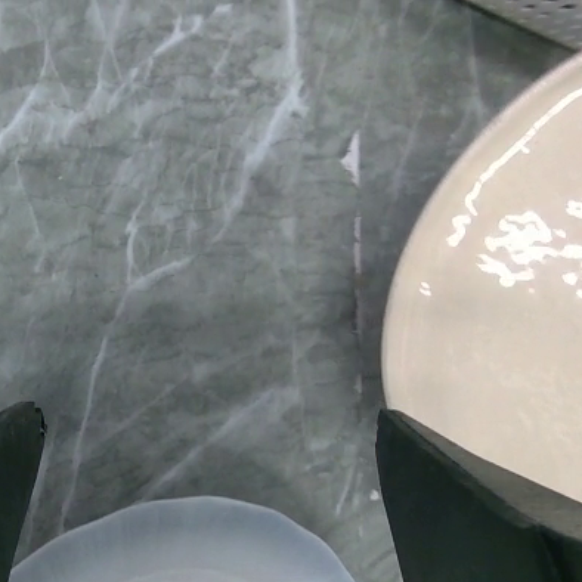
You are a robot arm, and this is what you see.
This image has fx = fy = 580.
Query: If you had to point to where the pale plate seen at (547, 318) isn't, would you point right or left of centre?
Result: Left
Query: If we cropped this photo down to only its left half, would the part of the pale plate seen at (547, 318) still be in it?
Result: No
